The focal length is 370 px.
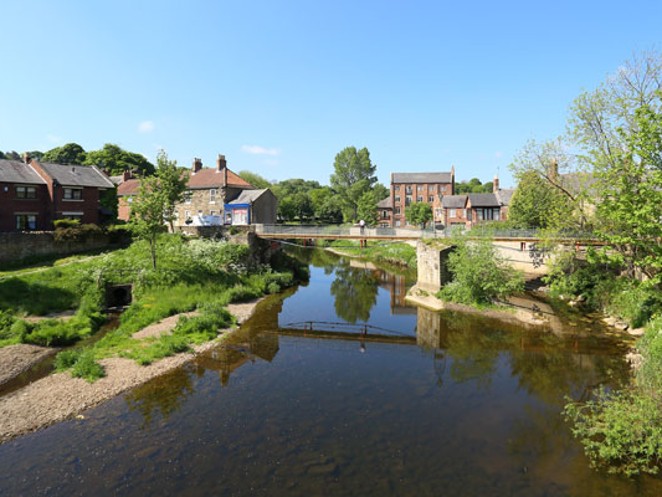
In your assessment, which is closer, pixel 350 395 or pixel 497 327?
pixel 350 395

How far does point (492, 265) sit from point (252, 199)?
3418 centimetres

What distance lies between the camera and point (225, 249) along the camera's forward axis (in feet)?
123

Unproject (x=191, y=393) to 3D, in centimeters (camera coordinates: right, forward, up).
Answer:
(-634, 1697, -661)

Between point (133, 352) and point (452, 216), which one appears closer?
point (133, 352)

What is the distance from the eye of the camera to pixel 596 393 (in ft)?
53.8

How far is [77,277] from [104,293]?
2611 millimetres

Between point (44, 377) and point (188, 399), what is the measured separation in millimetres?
7512

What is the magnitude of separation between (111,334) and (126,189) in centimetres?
4742

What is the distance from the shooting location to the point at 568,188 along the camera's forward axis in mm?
27536

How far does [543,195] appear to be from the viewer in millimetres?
44938

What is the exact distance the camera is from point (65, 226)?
129 feet

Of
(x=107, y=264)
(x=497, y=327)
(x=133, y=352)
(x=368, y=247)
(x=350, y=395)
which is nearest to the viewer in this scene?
(x=350, y=395)

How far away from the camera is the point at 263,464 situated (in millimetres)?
12291

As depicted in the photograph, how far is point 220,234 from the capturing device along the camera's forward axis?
41.1m

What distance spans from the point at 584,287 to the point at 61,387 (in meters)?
36.9

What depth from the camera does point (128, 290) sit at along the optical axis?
30.9 meters

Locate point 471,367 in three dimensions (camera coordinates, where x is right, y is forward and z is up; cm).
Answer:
(761, 1995, -643)

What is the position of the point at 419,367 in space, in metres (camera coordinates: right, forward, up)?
(4.81, 20.10, -6.46)

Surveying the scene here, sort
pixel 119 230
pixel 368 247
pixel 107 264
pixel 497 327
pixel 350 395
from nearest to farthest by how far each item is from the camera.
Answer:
pixel 350 395, pixel 497 327, pixel 107 264, pixel 119 230, pixel 368 247

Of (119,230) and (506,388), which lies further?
(119,230)

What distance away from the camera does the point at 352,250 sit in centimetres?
6889

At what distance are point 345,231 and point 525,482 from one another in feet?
102
